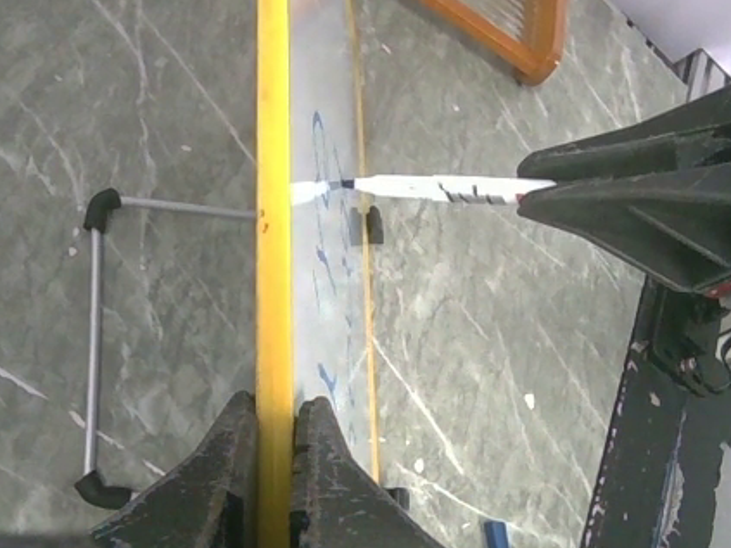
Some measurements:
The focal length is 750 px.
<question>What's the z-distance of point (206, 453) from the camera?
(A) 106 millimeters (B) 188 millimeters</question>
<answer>A</answer>
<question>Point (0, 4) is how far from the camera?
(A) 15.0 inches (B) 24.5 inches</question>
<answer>A</answer>
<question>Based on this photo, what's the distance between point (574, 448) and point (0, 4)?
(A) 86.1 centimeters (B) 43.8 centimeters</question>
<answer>B</answer>
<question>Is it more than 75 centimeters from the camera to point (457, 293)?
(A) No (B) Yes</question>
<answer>A</answer>
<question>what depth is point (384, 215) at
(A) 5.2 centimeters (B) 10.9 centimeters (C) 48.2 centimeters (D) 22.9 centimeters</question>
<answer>C</answer>
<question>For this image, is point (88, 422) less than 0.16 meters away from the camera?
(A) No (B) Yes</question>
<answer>A</answer>
